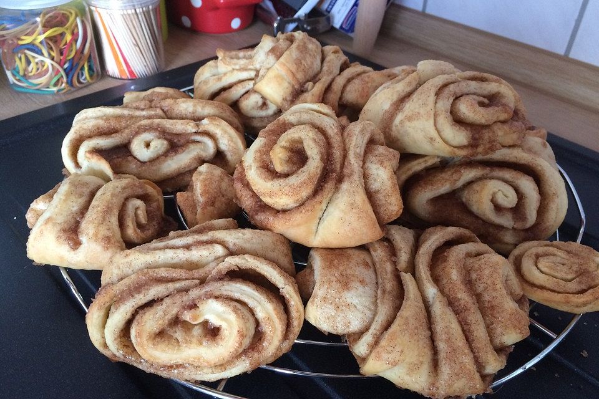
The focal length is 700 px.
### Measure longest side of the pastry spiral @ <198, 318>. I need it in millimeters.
100 millimeters, roughly.

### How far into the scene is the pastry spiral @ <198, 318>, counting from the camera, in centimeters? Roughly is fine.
Depth: 32 centimeters.

